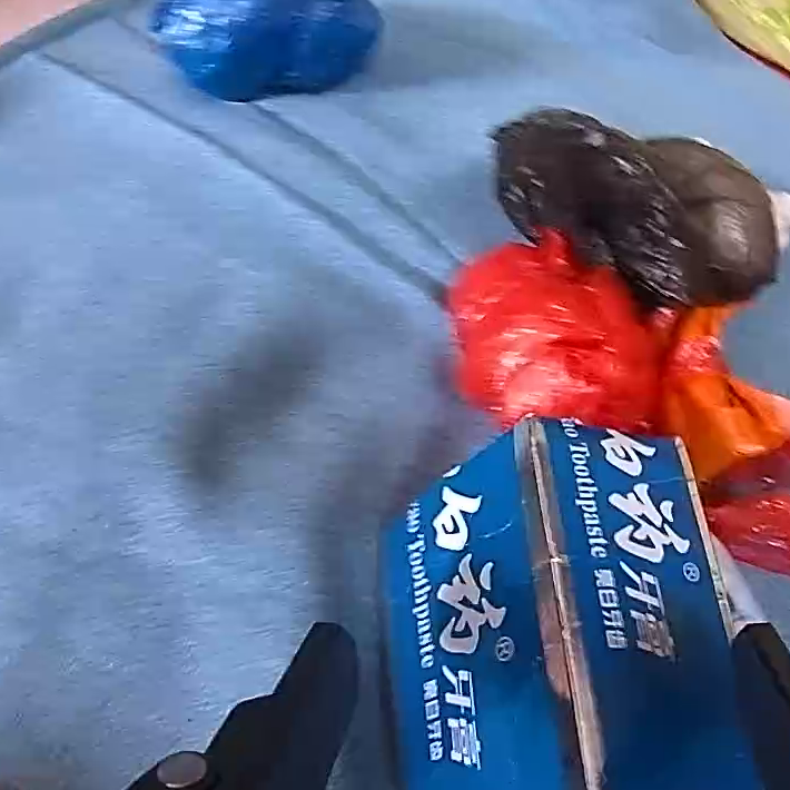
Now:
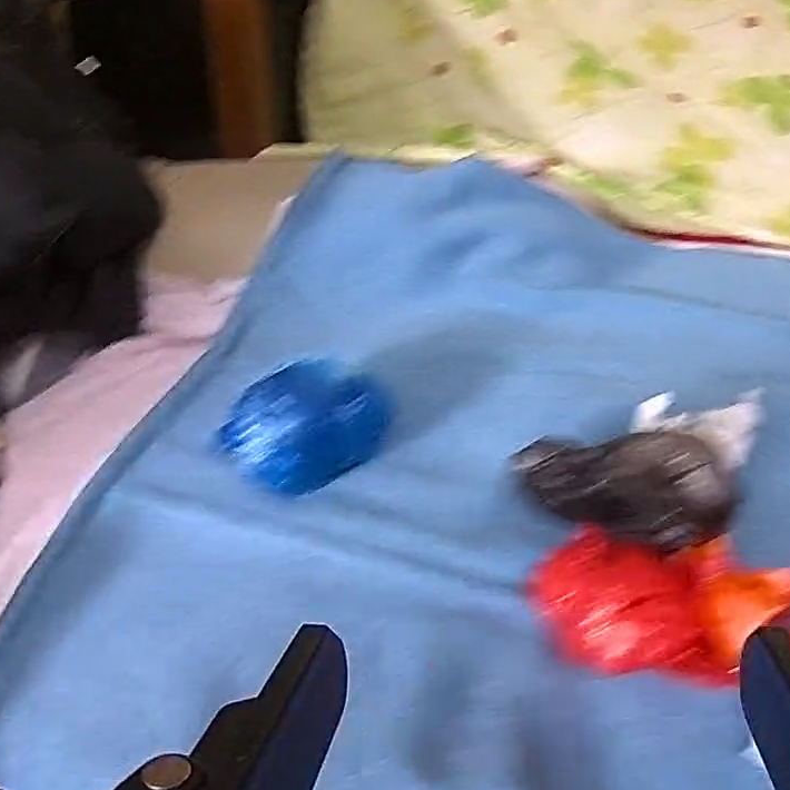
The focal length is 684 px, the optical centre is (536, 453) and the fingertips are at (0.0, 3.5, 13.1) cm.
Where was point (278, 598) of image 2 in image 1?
[136, 199]
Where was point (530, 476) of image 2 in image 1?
[511, 153]
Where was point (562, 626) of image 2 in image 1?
[467, 338]
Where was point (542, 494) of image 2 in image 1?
[514, 184]
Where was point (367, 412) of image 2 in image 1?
[340, 22]
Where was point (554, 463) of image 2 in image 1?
[557, 132]
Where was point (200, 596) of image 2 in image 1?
[51, 179]
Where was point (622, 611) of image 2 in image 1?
[556, 345]
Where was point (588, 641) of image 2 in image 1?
[493, 365]
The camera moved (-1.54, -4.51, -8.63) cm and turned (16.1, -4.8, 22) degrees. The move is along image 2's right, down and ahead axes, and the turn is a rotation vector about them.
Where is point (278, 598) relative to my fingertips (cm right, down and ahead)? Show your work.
Same point in image 1: (136, 199)
Lens distortion: too large to triangulate
Estimated depth: about 31.2 cm
Right of the camera: about -12.6 cm
Down from the camera: about 7.1 cm
Offset = (right, down, depth) - fingertips = (-12.6, 7.1, 31.2) - (0.0, 3.5, 13.1) = (-12.6, 3.6, 18.1) cm
Would the fingertips close on that exact spot? no
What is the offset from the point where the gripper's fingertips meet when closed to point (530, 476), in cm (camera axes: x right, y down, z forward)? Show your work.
Same point in image 1: (511, 153)
Lens distortion: too large to triangulate
Estimated depth: about 33.9 cm
Right of the camera = (x - centre x) * depth / focal length = (530 - 536) * 33.9 / 684 = -0.3 cm
Down from the camera = (y - centre y) * depth / focal length = (476 - 453) * 33.9 / 684 = 1.1 cm
Offset = (right, down, depth) - fingertips = (-0.3, 1.1, 33.9) - (0.0, 3.5, 13.1) = (-0.3, -2.4, 20.8) cm
Would the fingertips close on that exact spot? no
